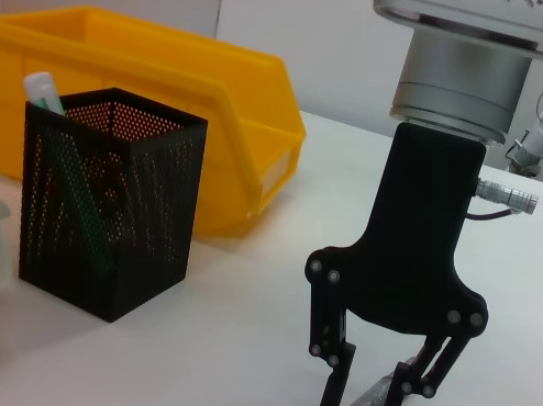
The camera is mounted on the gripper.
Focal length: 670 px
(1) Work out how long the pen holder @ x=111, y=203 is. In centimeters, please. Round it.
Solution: 14 centimeters.
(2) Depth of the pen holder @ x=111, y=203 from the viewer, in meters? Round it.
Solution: 0.36 meters.
